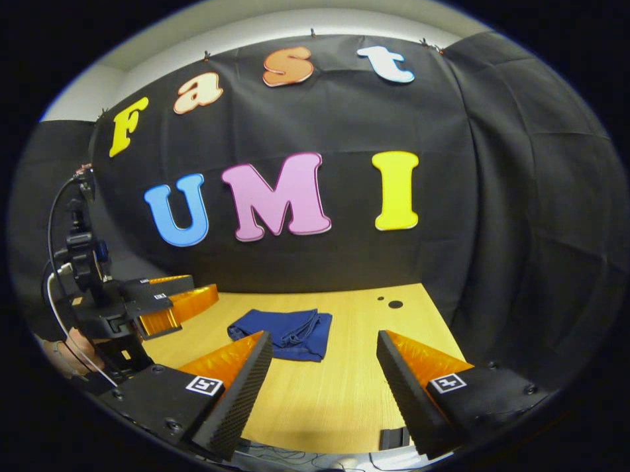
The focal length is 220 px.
Prompt: the depth at the spot at pixel (222, 260) in meters? Just the number.
Response: 0.86

Prompt: Estimate the distance from the camera to the spot at pixel (496, 230). [meters] Just the number.
Response: 0.62

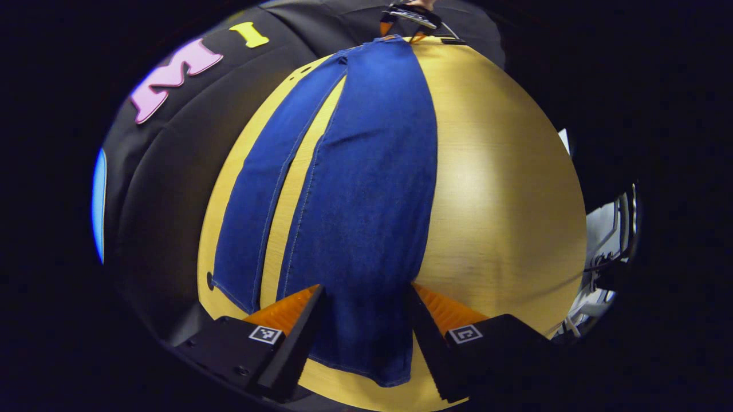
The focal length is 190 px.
Prompt: the depth at the spot at pixel (265, 186) in meters? Just the number.
Response: 0.27

Prompt: Estimate the distance from the camera to the spot at pixel (295, 242). [meters] Just the number.
Response: 0.21

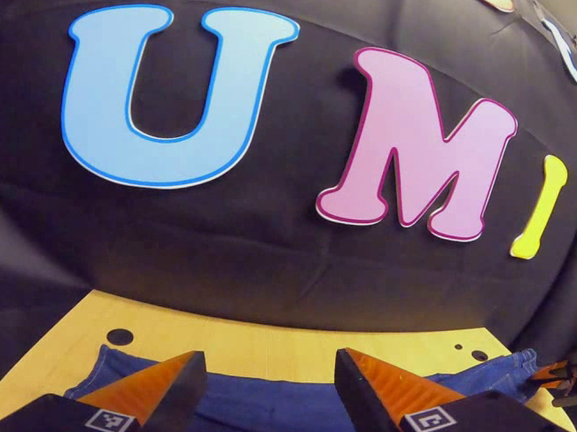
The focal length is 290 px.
Prompt: the depth at the spot at pixel (300, 69) in meters? Just the number.
Response: 0.32

Prompt: Estimate the distance from the camera to the spot at pixel (359, 427). [meters] Just the number.
Response: 0.09

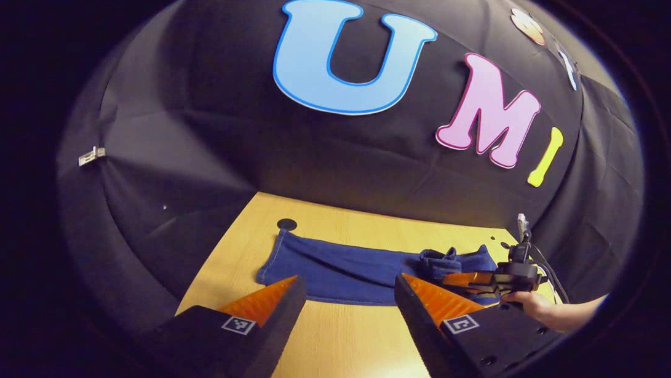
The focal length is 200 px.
Prompt: the depth at the spot at pixel (199, 183) in meters? Just the number.
Response: 0.46

Prompt: Estimate the distance from the camera to the spot at pixel (231, 160). [meters] Just the number.
Response: 0.47

